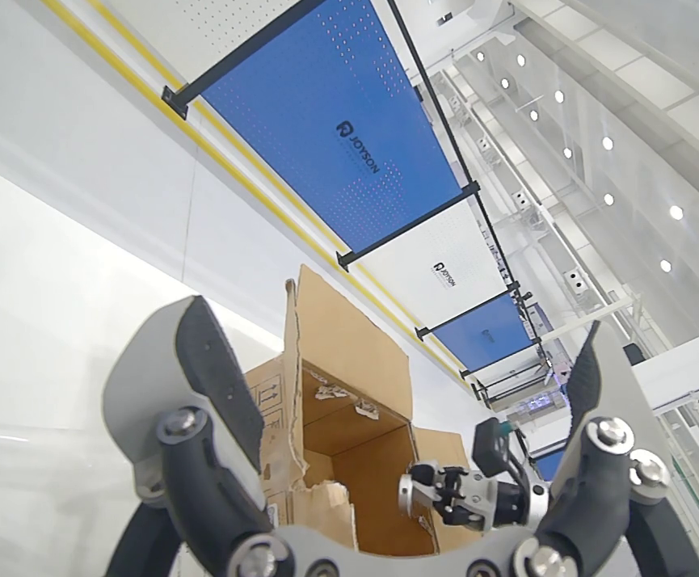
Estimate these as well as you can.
From the camera, how far is pixel (x=632, y=89)? Round it. Roughly 20 ft
Range to pixel (x=258, y=213)? Round it. Roughly 8 ft
If you stretched a string from pixel (x=258, y=213) straight to pixel (x=27, y=146), how long would it be? Round it. Roughly 4 ft
Between pixel (x=156, y=16) and pixel (x=24, y=351), what's the distance? Round it. Roughly 7 ft
how much further is pixel (x=507, y=291) than pixel (x=27, y=146) from the cam
Round it. Roughly 8 ft
Answer this for the image: pixel (x=156, y=16) closer to the camera than pixel (x=24, y=351)? No
does the camera sit more than 3 ft from pixel (x=316, y=354) No
